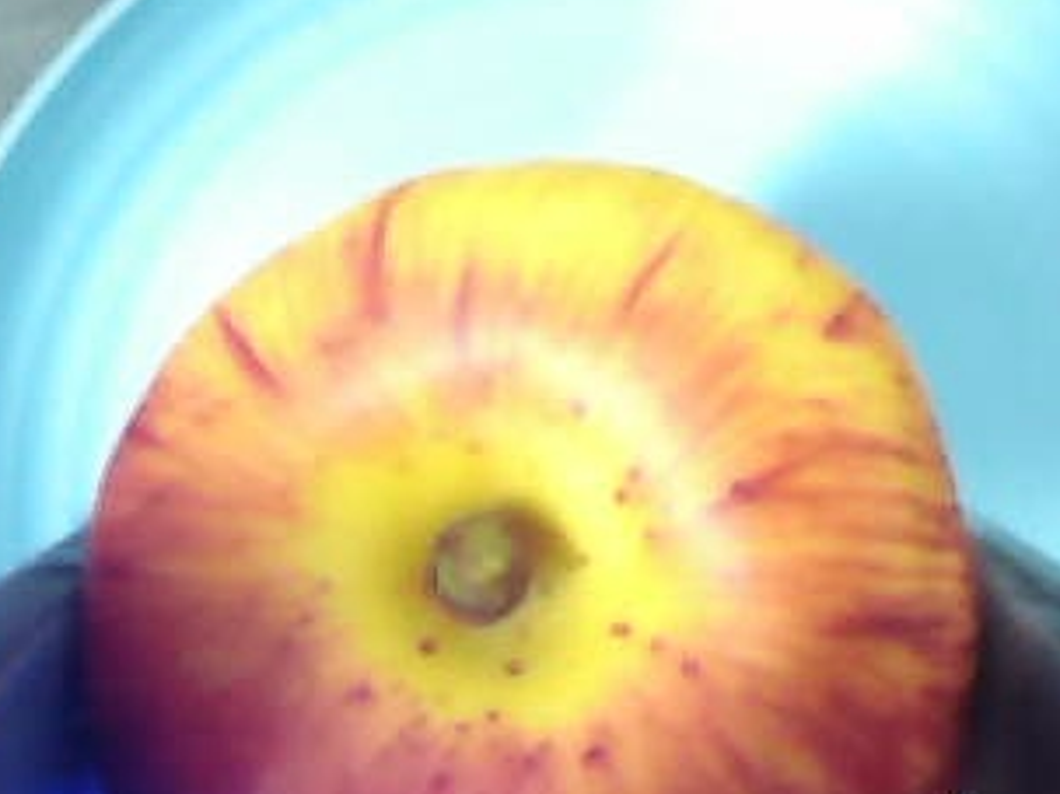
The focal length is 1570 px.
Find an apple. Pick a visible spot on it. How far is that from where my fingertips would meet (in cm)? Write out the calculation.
Where the fingertips would meet: at (537, 558), depth ≈ 13.4 cm
Apple: at (530, 613), depth ≈ 10.9 cm
Forward = object depth - fingertip depth = 10.9 - 13.4 = -2.5 cm
Right of the fingertips ≈ 0.0 cm
Down from the fingertips ≈ -0.1 cm
Distance = √(forward² + right² + down²) = √((-2.5)² + 0.0² + (-0.1)²) = 2.5 cm
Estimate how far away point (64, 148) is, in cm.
23.1
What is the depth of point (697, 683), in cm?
10.7
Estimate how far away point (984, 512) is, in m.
0.241
